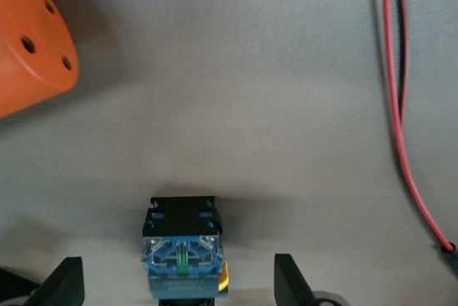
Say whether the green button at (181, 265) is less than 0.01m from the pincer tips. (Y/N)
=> N
